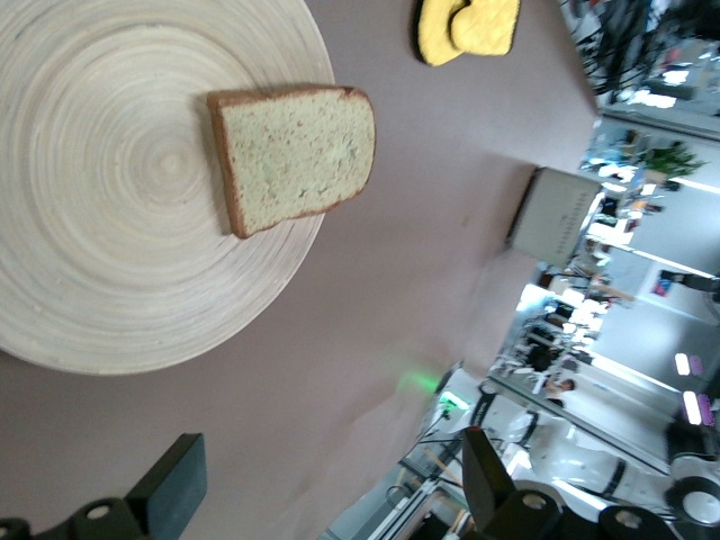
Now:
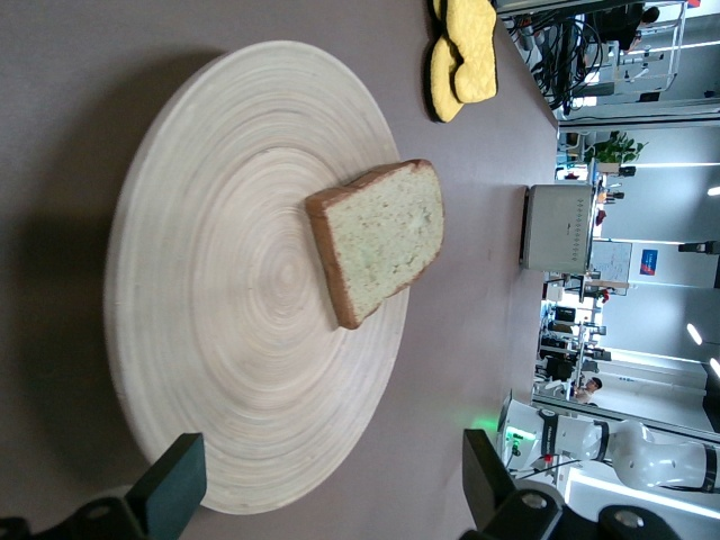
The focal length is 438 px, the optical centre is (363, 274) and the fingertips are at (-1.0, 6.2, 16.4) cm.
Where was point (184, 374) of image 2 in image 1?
[2, 220]
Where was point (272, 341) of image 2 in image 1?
[139, 223]
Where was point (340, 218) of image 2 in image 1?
[240, 123]
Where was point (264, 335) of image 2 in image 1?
[129, 215]
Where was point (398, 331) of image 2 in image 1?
[300, 256]
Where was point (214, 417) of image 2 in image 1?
[38, 272]
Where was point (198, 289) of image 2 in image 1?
[37, 143]
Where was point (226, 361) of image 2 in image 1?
[70, 225]
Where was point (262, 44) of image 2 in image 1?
out of view
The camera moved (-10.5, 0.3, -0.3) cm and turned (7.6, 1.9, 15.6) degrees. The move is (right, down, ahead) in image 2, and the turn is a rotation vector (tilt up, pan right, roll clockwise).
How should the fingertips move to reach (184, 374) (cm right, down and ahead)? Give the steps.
Match in image 1: (2, 220)
Lens distortion: small
Without the rotation = (2, 220) rotated by (-7.6, -1.9, -15.6) degrees = (-19, 381)
Parallax in x = -19 - 184 = -203 px
Pixels from centre = -19 - 363 = -382 px
Depth = (focal length * move right - pixels from centre * move ahead) / parallax = (438 * (-10.5) - (-382) * (-0.3)) / (-203) = (-4599 - 114.6) / (-203) = -4713.6 / (-203) = 23.2 cm
Right of the camera = (x - centre x) * depth / focal length = (184 - 363) * 23.2 / 438 = -9.5 cm
Down from the camera = (y - centre y) * depth / focal length = (374 - 274) * 23.2 / 438 = 5.3 cm
From the fingertips = (right, down, depth) - fingertips = (-9.5, 5.3, 23.2) - (-1.0, 6.2, 16.4) = (-8.5, -0.9, 6.8) cm
Between the fingers? no
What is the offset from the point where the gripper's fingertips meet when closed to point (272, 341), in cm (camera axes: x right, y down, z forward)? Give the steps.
Match in image 1: (139, 223)
Lens distortion: small
Without the rotation = (139, 223) rotated by (-7.6, -1.9, -15.6) degrees = (122, 346)
Parallax in x = 122 - 272 = -150 px
Pixels from centre = 122 - 363 = -241 px
Depth = (focal length * move right - pixels from centre * move ahead) / parallax = (438 * (-10.5) - (-241) * (-0.3)) / (-150) = (-4599 - 72.3) / (-150) = -4671.3 / (-150) = 31.1 cm
Right of the camera = (x - centre x) * depth / focal length = (272 - 363) * 31.1 / 438 = -6.5 cm
Down from the camera = (y - centre y) * depth / focal length = (341 - 274) * 31.1 / 438 = 4.8 cm
From the fingertips = (right, down, depth) - fingertips = (-6.5, 4.8, 31.1) - (-1.0, 6.2, 16.4) = (-5.5, -1.4, 14.7) cm
Between the fingers? no
